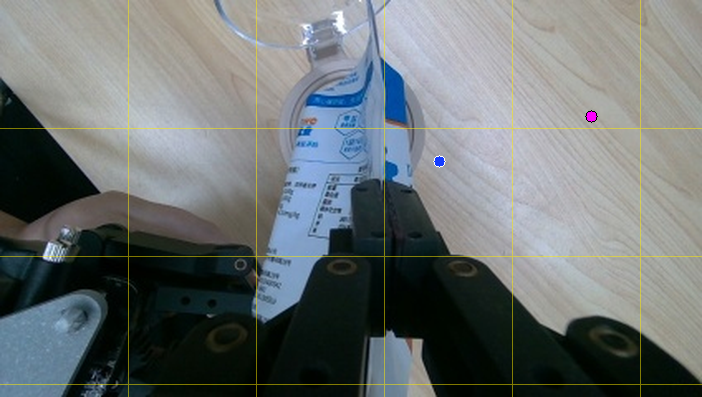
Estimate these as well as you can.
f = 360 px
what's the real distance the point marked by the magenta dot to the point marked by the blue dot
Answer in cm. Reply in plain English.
Looks like 13.1 centimetres.

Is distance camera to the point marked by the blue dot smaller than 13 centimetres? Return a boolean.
False

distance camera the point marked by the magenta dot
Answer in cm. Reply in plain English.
The point marked by the magenta dot sits about 29.2 centimetres away.

